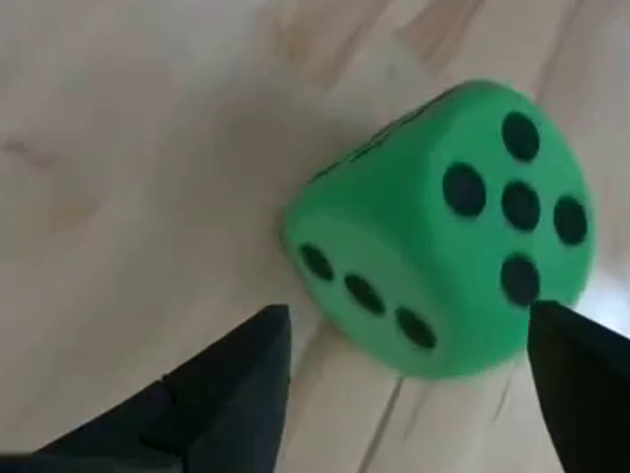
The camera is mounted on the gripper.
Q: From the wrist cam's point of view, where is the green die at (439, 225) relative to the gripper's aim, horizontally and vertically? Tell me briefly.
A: Just 0.009 m to the right and 0.002 m up.
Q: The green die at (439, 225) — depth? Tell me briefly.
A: About 0.163 m.
